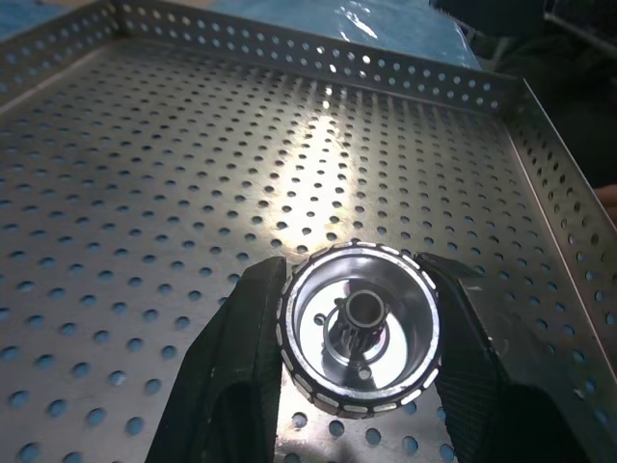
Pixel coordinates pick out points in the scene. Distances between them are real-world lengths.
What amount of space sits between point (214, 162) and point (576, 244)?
23.6cm

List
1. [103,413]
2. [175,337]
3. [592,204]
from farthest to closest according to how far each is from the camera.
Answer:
1. [592,204]
2. [175,337]
3. [103,413]

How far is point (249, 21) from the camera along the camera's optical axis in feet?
1.13

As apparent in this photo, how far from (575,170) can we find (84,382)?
30.6cm

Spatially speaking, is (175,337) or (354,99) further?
(354,99)

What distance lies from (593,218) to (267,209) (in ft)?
0.65

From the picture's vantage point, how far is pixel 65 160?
9.25 inches

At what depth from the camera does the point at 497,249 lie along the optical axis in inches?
9.05

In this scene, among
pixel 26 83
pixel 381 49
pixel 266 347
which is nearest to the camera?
pixel 266 347

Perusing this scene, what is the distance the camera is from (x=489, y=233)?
238mm

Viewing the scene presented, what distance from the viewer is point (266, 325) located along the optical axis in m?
0.08

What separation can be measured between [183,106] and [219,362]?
0.28 metres

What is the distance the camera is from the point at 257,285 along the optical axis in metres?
0.09

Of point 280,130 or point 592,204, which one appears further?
point 280,130

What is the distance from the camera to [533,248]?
236 mm

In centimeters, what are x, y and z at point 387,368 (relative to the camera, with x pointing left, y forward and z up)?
(-1.7, 8.1, -2.9)

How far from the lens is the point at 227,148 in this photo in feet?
0.87

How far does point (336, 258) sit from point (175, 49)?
360 mm

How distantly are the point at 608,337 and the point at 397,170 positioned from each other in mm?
157

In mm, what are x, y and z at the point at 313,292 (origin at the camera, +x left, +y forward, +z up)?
(-1, 89, -14)

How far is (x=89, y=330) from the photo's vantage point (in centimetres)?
16.1

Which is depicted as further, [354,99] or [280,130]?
[354,99]

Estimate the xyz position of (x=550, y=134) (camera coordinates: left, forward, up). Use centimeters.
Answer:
(-18.4, 28.4, 7.7)
